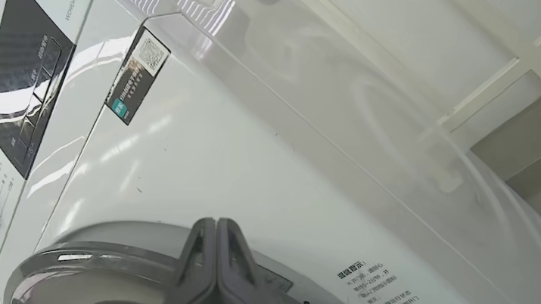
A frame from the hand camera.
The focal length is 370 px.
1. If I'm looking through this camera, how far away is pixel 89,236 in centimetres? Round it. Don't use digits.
Thirty centimetres.
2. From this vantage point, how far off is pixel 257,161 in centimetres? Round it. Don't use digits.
Twenty-four centimetres.
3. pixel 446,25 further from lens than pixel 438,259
Yes.
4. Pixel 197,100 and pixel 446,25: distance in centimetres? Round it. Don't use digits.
Eighty-nine centimetres.
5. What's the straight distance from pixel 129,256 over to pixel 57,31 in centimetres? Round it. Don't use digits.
Seventeen centimetres.
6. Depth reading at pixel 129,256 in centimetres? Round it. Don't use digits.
Twenty-six centimetres.
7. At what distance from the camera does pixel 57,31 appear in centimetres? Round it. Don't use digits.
Twenty-five centimetres.
